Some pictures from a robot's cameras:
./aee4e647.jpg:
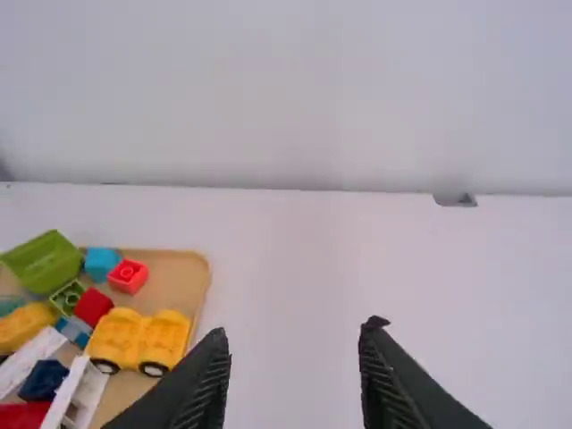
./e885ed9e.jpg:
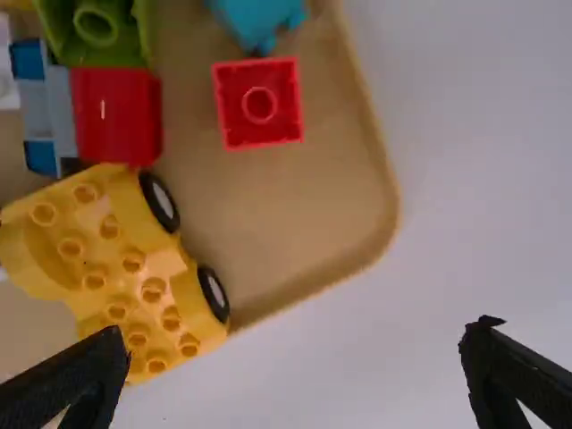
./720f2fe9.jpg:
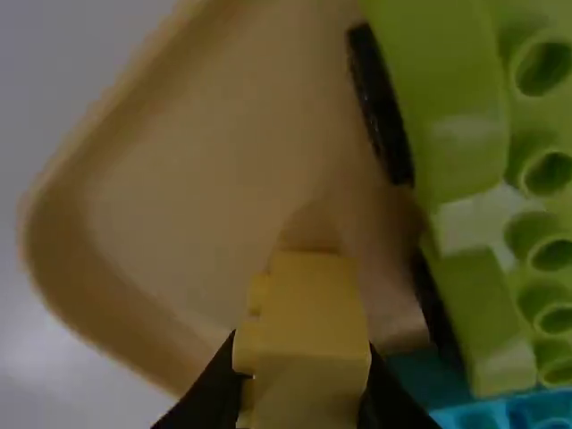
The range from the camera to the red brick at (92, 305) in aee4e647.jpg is 36.9 cm.
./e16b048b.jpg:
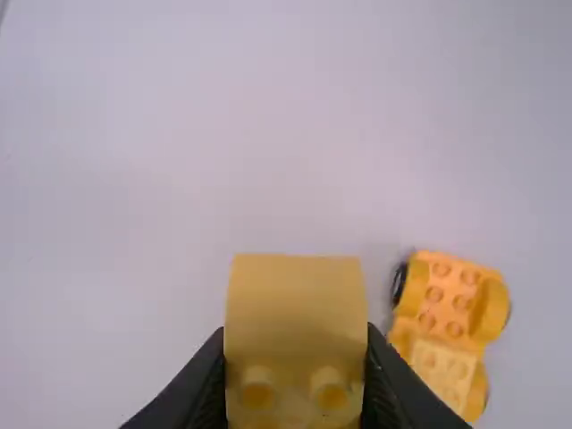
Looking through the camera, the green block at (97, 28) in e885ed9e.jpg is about 11.9 cm away.
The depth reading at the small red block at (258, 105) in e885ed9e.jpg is 13.4 cm.
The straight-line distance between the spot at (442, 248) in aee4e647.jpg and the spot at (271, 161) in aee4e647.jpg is 29.0 cm.
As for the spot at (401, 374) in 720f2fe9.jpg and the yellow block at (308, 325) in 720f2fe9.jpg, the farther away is the spot at (401, 374) in 720f2fe9.jpg.
